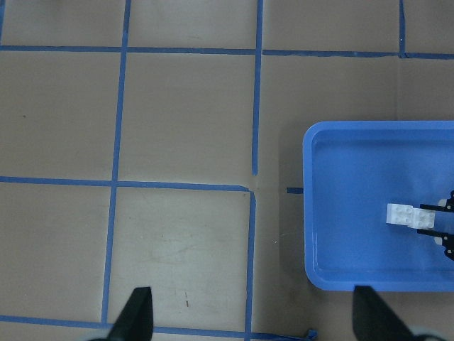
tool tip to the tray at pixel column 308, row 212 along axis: 13.9 in
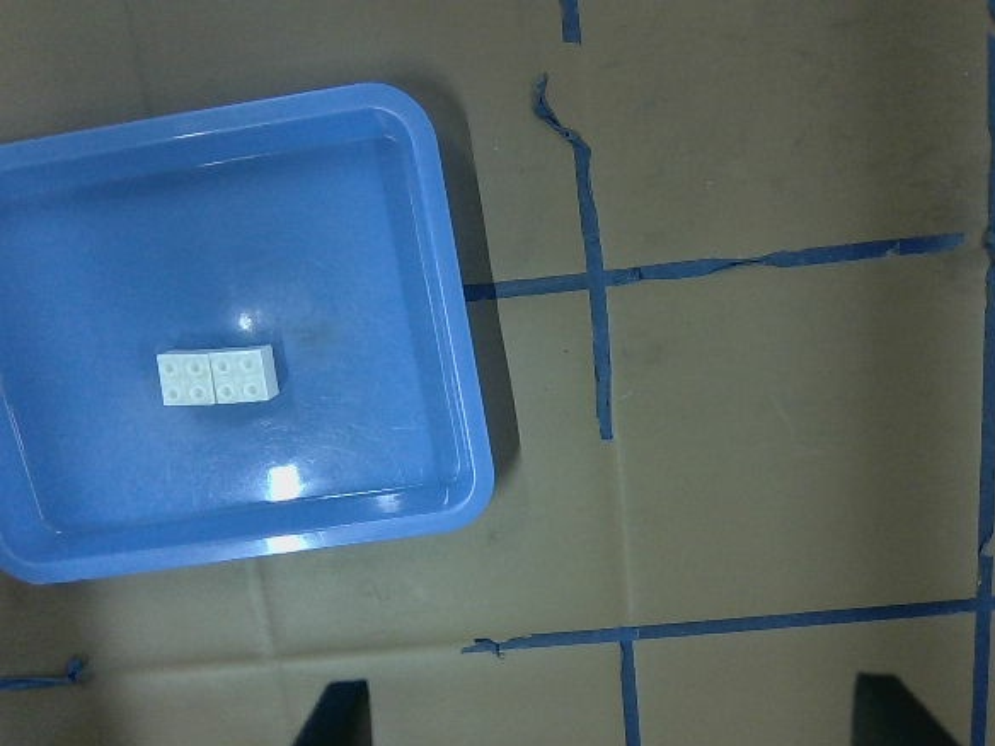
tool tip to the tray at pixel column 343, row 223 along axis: 13.0 in
